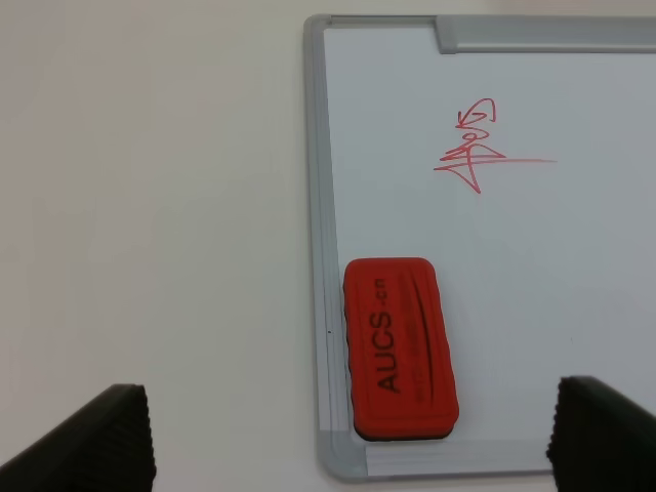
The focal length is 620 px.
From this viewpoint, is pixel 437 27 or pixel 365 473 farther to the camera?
pixel 437 27

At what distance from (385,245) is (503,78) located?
0.211 metres

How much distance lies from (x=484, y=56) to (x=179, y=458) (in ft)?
1.371

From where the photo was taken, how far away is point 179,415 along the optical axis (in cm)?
35.6

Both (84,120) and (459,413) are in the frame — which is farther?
(84,120)

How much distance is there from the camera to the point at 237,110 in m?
0.507

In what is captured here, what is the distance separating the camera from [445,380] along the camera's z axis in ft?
1.169

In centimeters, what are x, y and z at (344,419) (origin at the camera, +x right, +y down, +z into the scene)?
(1.1, 10.3, 36.1)

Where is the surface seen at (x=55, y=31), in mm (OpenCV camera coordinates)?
(-239, -186, 556)

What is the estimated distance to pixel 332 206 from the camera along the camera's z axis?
1.486 ft

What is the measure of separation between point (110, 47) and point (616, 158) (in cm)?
43.0

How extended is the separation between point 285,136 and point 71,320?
0.688ft

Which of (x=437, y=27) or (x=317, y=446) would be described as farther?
(x=437, y=27)

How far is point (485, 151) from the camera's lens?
19.34 inches

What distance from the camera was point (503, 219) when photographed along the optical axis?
1.485 feet

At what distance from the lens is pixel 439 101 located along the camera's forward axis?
522 mm

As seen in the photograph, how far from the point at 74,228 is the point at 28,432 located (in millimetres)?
142

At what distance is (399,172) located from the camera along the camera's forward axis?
0.474 metres

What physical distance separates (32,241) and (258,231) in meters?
0.150

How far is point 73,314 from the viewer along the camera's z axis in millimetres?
390

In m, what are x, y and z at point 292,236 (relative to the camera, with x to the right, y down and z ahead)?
(-0.024, -0.004, 0.437)
